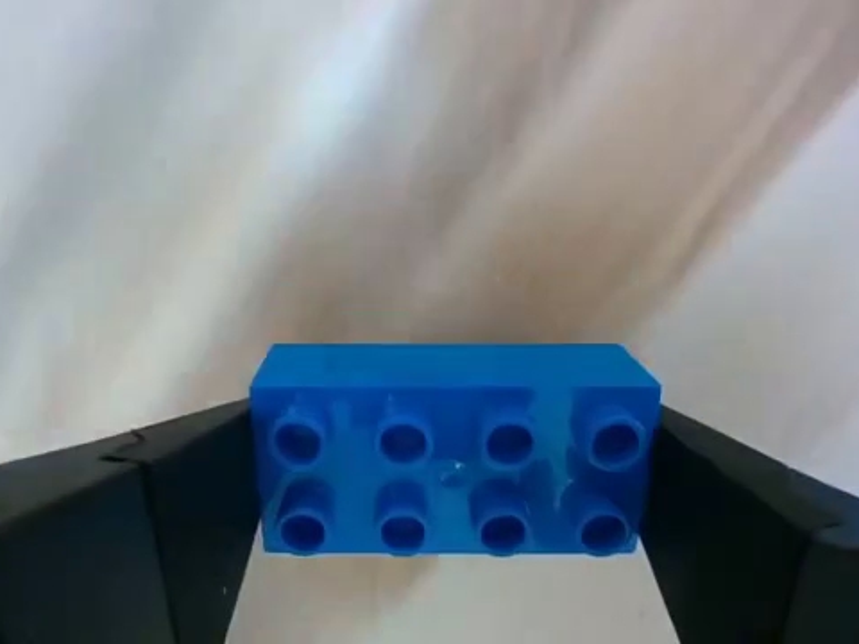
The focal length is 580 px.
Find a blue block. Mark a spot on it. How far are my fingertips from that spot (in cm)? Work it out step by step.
Where the fingertips would meet: pixel (440, 428), depth ≈ 11.0 cm
Blue block: pixel (446, 448), depth ≈ 9.5 cm
Forward = object depth − fingertip depth = 9.5 − 11.0 = -1.5 cm
Right of the fingertips ≈ 0.0 cm
Down from the fingertips ≈ 0.1 cm
Distance = √(forward² + right² + down²) = √((-1.5)² + 0.0² + 0.1²) = 1.5 cm
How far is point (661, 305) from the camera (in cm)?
12.7
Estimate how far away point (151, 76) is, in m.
0.132
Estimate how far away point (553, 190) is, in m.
0.125
